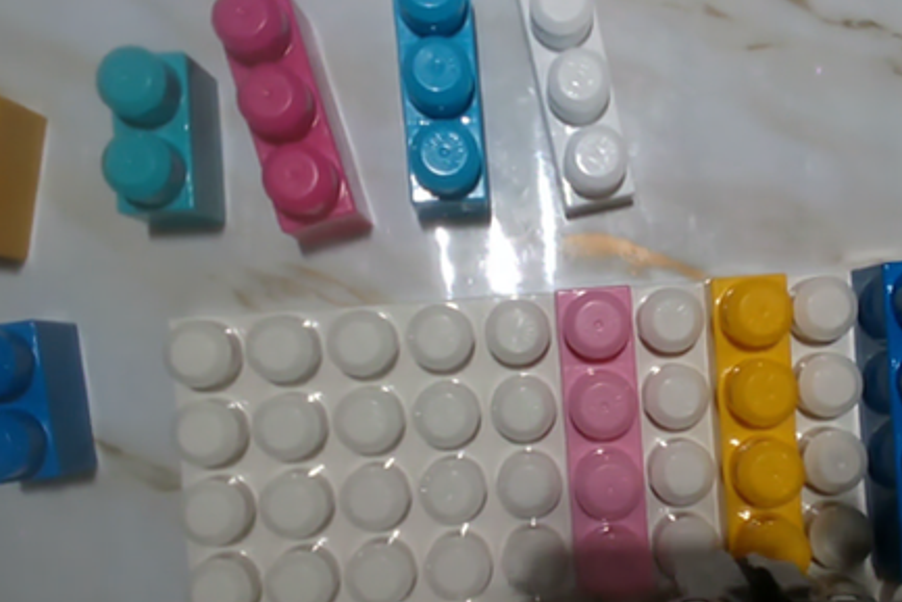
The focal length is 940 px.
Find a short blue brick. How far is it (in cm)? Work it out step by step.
Location: (9, 363)
Opposite edges: (7, 323), (29, 480)
Size in the image = √((29 - 7)² + (480 - 323)²) = 159 px
Actual size ≈ 6.2 cm
Distance from the camera = focal length × actual size / size in the image = 940 × 6.2 / 159 = 36.7 cm
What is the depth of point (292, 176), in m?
0.360
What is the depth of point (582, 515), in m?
0.392
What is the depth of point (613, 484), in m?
0.381
